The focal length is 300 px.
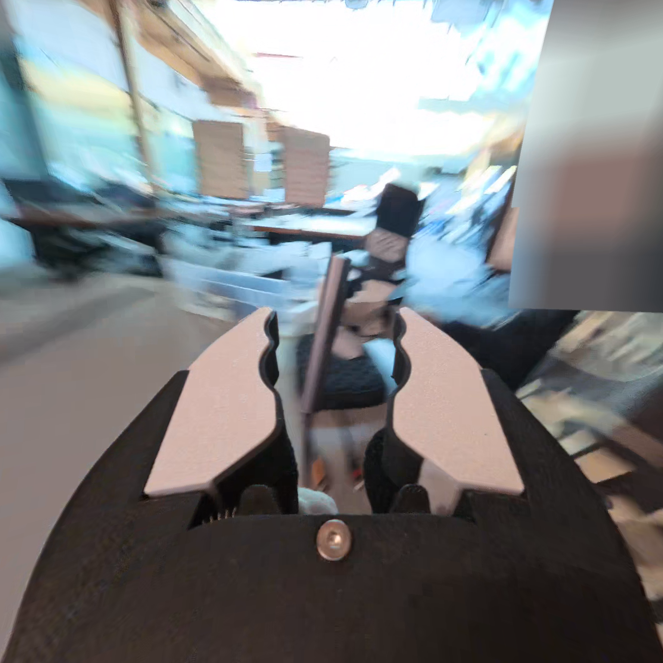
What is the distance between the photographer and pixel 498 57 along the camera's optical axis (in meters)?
4.07

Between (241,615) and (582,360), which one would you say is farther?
(582,360)

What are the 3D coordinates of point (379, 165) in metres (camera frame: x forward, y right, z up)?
(4.790, 0.765, 2.656)

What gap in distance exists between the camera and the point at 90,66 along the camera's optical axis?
4500mm

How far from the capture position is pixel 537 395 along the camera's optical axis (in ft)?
0.95

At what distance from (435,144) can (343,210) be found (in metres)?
2.87

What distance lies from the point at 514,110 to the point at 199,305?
5.73 meters

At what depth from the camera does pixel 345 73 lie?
437.7cm

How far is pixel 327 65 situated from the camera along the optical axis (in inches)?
172.46

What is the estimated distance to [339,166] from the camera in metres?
4.84

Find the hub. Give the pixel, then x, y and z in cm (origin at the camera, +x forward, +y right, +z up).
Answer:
(321, 346), at (20.7, -0.6, -1.0)

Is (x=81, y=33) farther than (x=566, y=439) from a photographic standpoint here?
Yes

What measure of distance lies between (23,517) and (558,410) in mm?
434

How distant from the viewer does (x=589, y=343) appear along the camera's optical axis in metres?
0.27

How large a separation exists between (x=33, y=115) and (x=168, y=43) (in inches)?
96.53

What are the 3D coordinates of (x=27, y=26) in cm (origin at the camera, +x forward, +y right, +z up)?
(369.2, -365.2, 367.6)

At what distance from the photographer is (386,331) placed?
29.3cm

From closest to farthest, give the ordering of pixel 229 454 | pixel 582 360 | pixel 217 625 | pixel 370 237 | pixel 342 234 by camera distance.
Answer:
pixel 217 625 < pixel 229 454 < pixel 582 360 < pixel 370 237 < pixel 342 234
